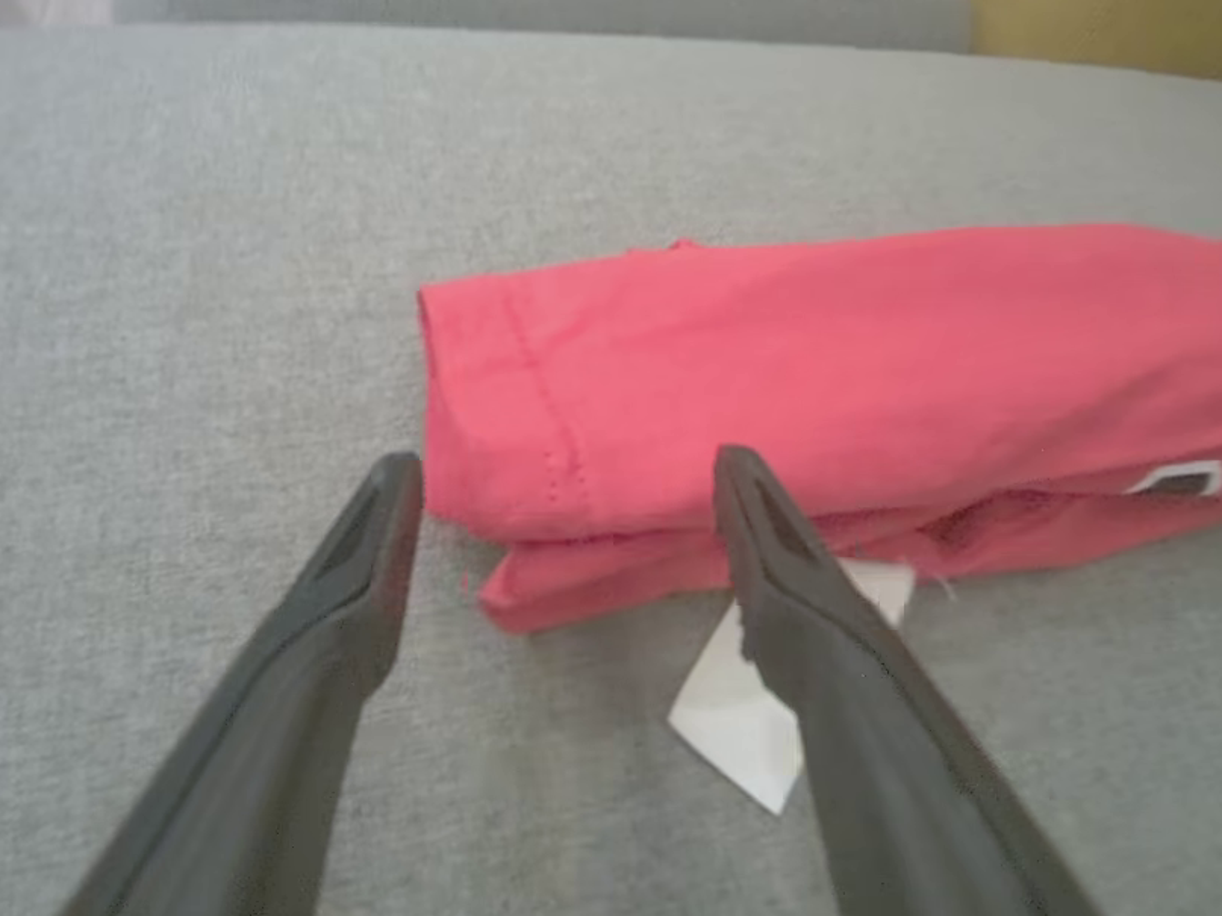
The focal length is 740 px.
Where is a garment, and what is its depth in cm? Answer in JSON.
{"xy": [1025, 395], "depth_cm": 12.7}
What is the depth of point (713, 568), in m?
0.134
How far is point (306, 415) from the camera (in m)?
0.158
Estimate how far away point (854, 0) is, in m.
0.469
